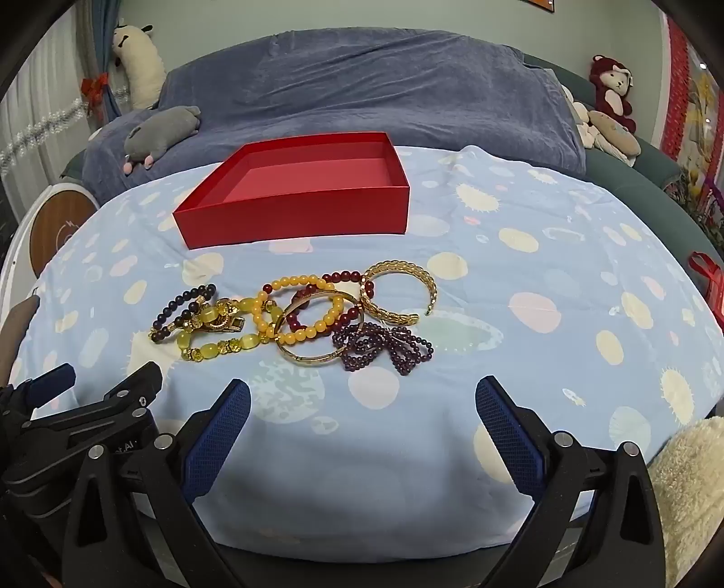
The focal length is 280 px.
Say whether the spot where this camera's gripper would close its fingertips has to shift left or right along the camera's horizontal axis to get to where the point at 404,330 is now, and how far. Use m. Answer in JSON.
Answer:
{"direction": "right", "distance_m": 0.026}

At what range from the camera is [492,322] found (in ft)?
0.62

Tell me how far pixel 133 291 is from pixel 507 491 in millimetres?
361

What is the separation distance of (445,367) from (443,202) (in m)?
0.22

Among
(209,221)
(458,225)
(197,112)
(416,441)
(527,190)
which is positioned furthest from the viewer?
(197,112)

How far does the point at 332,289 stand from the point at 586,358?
20.5cm

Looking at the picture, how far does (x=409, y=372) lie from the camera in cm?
16.5

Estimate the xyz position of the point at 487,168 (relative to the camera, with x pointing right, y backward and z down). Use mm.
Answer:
(213, -411, -235)

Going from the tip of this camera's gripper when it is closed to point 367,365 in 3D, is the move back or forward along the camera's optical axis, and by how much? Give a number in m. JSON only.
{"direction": "forward", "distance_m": 0.041}

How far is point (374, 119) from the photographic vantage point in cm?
84.9

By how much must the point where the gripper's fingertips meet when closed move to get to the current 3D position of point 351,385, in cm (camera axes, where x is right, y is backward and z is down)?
(-0.8, -3.2, 1.2)

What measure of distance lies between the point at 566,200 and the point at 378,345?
0.41 meters

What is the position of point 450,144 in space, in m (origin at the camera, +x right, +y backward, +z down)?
(0.306, -0.838, -0.560)

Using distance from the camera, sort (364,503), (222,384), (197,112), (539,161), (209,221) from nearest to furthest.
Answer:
1. (364,503)
2. (222,384)
3. (209,221)
4. (539,161)
5. (197,112)

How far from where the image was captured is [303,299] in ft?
0.67

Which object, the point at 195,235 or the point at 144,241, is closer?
the point at 195,235

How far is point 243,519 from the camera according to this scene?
4.10 inches

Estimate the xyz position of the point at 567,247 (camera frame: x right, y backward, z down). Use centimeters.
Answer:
(23.6, -25.8, -6.6)

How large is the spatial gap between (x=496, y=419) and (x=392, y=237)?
0.671ft

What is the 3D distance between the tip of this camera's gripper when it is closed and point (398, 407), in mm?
36

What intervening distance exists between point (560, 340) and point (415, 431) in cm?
13.4

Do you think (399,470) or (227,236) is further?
(227,236)

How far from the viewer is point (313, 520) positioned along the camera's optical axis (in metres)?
0.11

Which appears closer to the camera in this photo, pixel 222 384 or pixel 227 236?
pixel 222 384

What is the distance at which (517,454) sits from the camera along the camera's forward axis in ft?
0.23

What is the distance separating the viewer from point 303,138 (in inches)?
15.50

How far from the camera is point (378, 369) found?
168 millimetres
